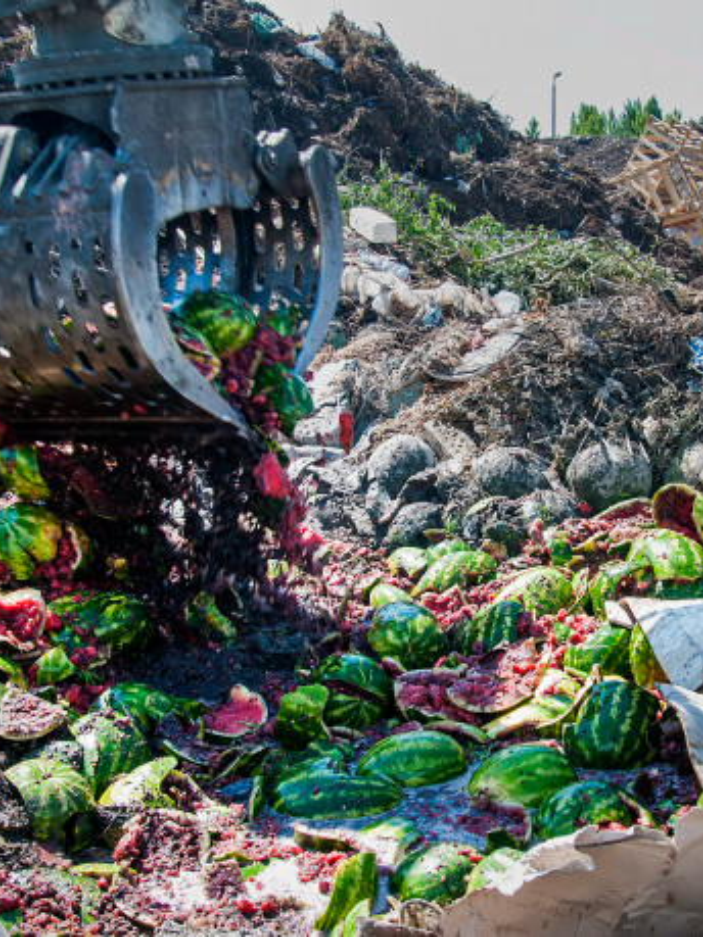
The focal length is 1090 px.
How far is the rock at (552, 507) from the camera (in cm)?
630.1
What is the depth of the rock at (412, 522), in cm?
638.3
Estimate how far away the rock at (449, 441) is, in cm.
718.0
